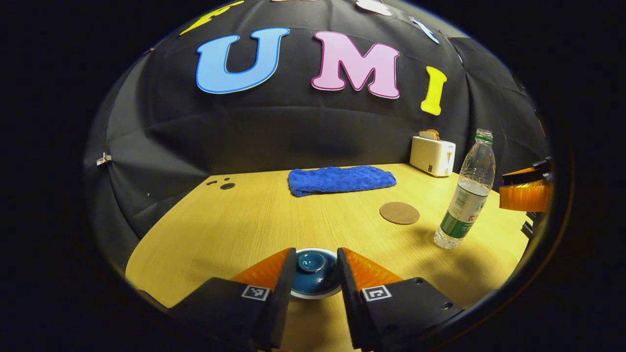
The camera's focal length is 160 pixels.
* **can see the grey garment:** No
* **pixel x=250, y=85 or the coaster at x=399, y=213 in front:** The coaster at x=399, y=213
